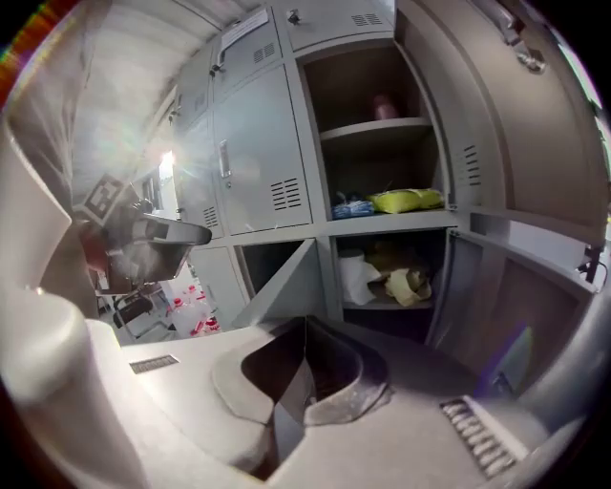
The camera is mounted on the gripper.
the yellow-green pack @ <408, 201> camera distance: 26.7 cm
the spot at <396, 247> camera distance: 48.3 cm
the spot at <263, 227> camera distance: 35.1 cm
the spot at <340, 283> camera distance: 35.7 cm
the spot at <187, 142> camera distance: 37.3 cm
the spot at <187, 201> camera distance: 44.4 cm
